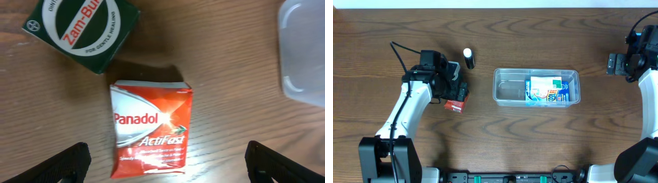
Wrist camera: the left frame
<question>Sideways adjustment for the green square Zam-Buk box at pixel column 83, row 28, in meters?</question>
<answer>Left by 0.062 m.</answer>
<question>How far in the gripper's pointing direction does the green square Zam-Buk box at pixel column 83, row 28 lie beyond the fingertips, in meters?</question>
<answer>About 0.067 m.</answer>
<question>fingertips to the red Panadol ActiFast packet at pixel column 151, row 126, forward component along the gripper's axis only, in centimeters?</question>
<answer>About 4.1 cm.</answer>
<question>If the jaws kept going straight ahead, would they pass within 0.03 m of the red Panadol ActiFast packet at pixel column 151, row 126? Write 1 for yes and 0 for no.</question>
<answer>1</answer>
